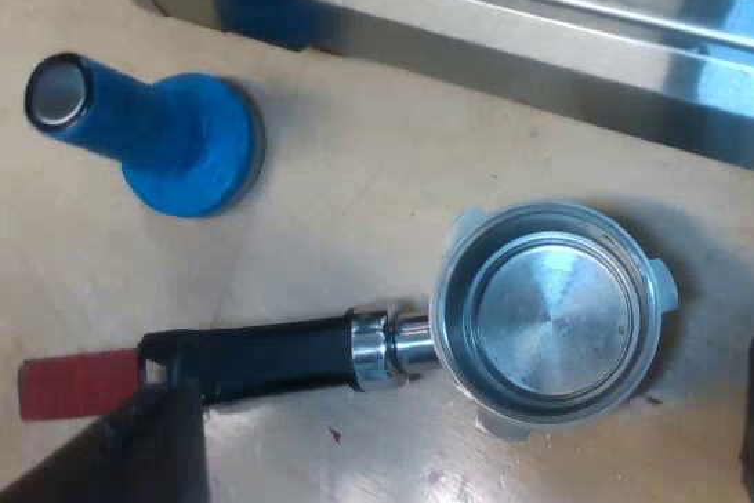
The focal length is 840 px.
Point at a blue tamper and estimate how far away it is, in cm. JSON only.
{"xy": [180, 145], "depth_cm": 27.1}
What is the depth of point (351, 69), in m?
0.288
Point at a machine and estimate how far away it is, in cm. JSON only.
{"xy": [553, 22], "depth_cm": 21.2}
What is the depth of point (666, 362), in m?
0.243
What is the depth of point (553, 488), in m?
0.247
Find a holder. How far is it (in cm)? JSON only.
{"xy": [553, 319], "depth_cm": 23.4}
